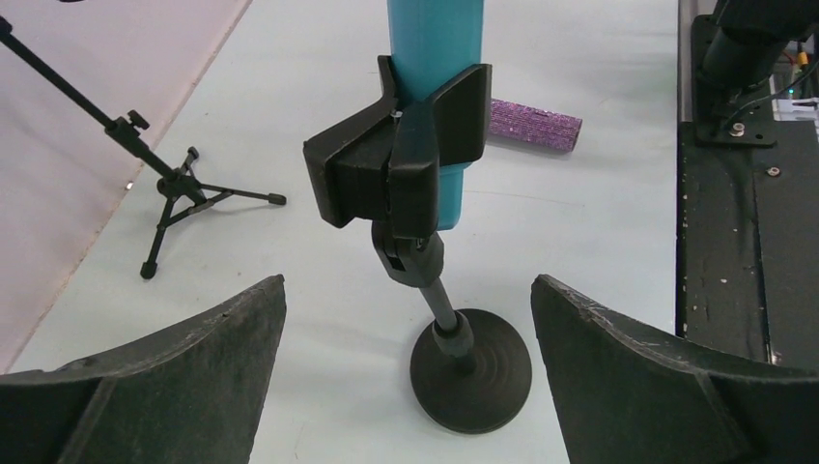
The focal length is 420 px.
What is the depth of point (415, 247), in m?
0.149
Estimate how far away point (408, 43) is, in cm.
13.8
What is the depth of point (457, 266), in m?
0.433
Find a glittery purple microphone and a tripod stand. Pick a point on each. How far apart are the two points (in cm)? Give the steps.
Glittery purple microphone: at (522, 123), depth: about 46.7 cm
Tripod stand: at (178, 186), depth: about 49.0 cm
Difference in the image plane: about 40.6 cm
Depth difference = 49.0 - 46.7 = 2.3 cm
Distance = sqrt(difference in the image plane^2 + depth difference^2) = sqrt(40.6^2 + 2.3^2) = 40.7 cm
